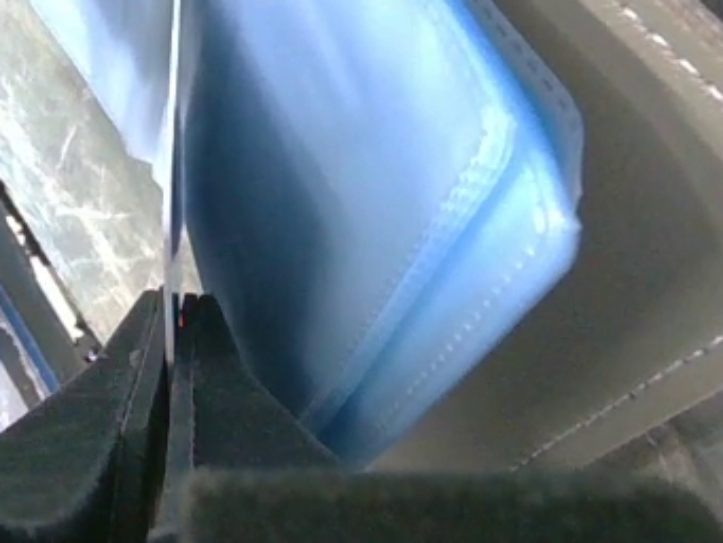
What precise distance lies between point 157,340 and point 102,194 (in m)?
0.105

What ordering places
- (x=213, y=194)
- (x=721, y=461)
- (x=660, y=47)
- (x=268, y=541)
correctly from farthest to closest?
(x=213, y=194)
(x=721, y=461)
(x=660, y=47)
(x=268, y=541)

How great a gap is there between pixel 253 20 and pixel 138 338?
0.045m

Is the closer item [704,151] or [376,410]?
[704,151]

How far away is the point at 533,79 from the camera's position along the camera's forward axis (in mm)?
87

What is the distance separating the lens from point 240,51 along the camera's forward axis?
125 millimetres

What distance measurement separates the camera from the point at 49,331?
308 millimetres

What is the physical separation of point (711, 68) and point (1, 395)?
0.401 meters

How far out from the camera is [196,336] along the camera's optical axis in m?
0.120

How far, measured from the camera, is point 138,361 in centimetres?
10.8

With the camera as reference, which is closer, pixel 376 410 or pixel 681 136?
pixel 681 136

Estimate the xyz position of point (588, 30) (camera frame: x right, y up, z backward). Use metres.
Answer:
(0.020, 0.022, -0.086)

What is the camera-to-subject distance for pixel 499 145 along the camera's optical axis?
0.275 ft

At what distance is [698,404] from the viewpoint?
0.339 ft

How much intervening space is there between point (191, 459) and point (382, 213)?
35 millimetres

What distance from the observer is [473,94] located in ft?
0.282

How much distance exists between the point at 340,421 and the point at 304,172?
31mm

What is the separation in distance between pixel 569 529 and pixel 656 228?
0.062 m

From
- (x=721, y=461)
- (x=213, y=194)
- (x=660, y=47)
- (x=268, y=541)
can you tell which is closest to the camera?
(x=268, y=541)

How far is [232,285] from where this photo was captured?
0.145m

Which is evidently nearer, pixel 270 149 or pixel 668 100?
pixel 668 100

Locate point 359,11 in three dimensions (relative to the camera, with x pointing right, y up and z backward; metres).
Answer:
(0.000, 0.028, -0.098)

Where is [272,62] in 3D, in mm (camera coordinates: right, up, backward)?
(-12, 27, -118)
